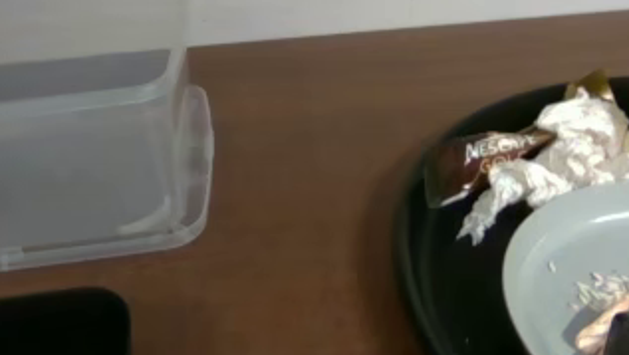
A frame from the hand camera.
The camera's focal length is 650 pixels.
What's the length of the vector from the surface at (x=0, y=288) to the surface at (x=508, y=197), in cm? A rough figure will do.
29 cm.
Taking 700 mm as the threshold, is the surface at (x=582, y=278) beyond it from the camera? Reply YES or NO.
NO.
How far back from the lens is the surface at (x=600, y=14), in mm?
632 mm.
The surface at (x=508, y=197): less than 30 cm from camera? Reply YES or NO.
NO.
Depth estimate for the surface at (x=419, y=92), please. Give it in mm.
519 mm.
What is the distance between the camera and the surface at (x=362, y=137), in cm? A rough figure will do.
47 cm.
